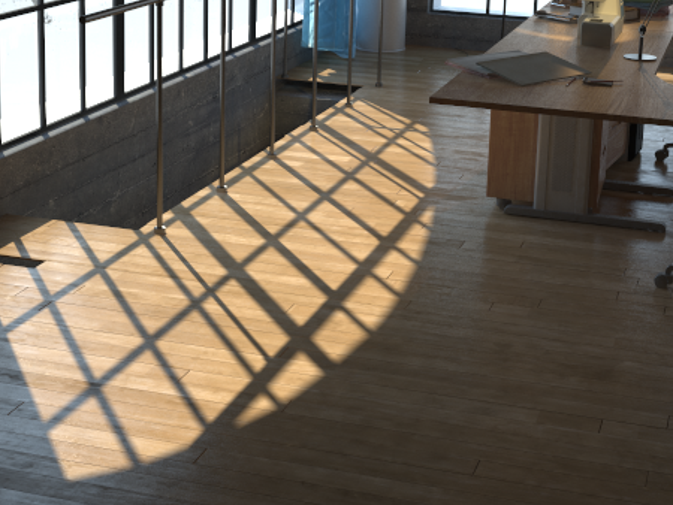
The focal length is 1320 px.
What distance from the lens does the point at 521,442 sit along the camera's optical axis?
3.24 meters

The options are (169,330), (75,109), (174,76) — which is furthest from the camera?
(75,109)

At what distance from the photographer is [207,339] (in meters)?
3.80

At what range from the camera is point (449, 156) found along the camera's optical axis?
5779mm

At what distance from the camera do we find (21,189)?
4.94 metres

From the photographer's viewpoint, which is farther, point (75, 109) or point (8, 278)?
point (75, 109)

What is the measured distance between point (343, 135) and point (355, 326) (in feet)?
7.55

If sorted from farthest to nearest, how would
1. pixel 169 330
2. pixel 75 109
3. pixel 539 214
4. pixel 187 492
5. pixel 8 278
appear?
pixel 75 109
pixel 539 214
pixel 8 278
pixel 169 330
pixel 187 492

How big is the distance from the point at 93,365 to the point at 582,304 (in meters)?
1.50

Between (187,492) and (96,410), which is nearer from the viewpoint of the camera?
(187,492)

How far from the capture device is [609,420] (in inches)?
132

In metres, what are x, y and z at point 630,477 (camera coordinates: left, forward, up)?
(-0.68, 3.09, -0.51)

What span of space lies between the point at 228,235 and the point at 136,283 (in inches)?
21.5

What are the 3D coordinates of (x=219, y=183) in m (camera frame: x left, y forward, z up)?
(0.46, 5.18, 0.27)

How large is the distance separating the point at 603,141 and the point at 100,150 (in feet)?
6.73

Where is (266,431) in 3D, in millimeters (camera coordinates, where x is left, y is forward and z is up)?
(165, 3279, -426)

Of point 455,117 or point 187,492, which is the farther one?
point 455,117

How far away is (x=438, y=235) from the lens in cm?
473

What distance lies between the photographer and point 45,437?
324cm

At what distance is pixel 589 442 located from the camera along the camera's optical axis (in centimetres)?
324

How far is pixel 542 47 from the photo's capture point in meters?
4.26

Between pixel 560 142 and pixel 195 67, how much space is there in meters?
2.23

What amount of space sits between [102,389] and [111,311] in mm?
535
